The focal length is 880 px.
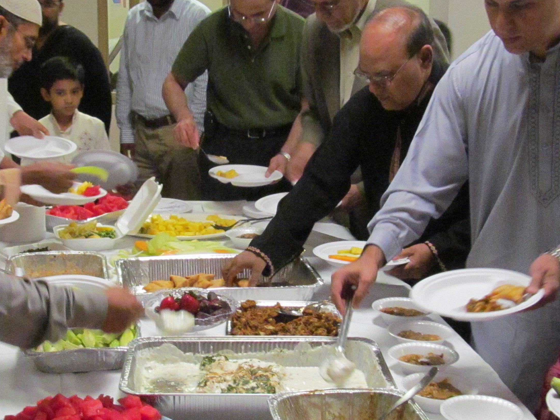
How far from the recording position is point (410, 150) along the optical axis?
2473 millimetres

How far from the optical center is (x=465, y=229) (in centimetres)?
260

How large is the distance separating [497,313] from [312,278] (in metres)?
0.81

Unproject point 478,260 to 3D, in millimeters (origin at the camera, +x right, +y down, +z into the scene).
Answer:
(538, 140, 2446)

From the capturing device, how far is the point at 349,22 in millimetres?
3361

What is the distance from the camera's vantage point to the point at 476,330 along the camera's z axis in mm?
2562

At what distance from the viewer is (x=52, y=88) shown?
3982mm

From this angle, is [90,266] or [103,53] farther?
[103,53]

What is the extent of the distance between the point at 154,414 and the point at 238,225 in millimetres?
1600

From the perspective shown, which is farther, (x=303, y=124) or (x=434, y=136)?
(x=303, y=124)

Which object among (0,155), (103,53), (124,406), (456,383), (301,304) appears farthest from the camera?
(103,53)

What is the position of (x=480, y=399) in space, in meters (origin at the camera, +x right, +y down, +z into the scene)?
(0.37, 0.35, 1.67)

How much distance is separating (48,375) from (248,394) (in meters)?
0.50

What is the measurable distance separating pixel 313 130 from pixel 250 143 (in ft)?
1.78

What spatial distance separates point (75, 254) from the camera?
2471 mm

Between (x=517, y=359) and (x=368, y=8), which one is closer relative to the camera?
(x=517, y=359)

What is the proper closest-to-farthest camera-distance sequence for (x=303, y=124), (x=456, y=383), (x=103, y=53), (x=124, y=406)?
(x=124, y=406)
(x=456, y=383)
(x=303, y=124)
(x=103, y=53)

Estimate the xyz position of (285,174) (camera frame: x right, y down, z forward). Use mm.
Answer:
(21, -137, 3424)

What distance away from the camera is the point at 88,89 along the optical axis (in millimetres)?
5044

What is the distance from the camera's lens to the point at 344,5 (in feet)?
10.8

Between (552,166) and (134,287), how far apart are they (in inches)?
45.0

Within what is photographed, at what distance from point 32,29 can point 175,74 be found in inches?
47.5

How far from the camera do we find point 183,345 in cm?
186
